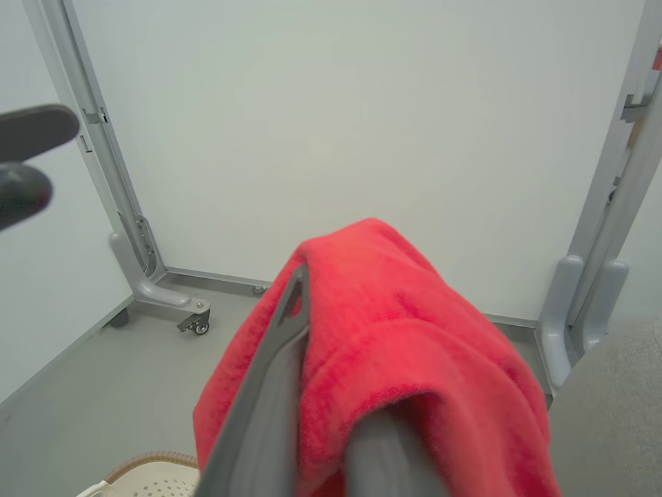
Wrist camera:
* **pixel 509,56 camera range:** 0.475 m.
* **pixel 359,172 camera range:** 0.618 m.
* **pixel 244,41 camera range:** 0.552 m.
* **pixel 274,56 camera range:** 0.553 m.
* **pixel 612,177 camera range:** 0.518 m.
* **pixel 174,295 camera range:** 0.772 m.
